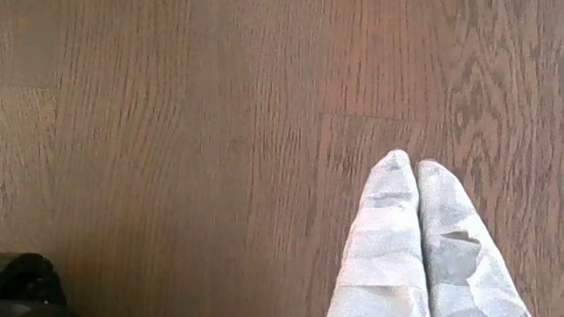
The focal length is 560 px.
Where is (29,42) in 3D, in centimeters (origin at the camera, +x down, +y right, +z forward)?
(-11.1, -24.4, 59.5)

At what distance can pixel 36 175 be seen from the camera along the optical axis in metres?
0.599

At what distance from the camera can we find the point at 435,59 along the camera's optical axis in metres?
0.540

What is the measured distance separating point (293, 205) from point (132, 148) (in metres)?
0.169

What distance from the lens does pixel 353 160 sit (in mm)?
554

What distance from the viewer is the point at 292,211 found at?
0.564 meters

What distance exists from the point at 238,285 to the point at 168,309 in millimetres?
77

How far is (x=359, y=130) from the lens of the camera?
552 mm

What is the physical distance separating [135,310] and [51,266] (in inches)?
3.58

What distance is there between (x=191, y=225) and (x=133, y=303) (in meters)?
0.103

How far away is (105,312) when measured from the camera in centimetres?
59.4

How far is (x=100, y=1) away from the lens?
0.583m

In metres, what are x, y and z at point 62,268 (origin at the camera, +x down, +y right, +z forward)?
(0.114, -0.222, 0.599)

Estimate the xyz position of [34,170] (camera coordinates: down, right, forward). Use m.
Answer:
(0.014, -0.245, 0.599)

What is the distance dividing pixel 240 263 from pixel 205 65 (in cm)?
19.9

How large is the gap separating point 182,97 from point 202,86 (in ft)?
0.075

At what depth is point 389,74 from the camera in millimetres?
547

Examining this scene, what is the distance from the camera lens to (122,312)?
1.941 feet
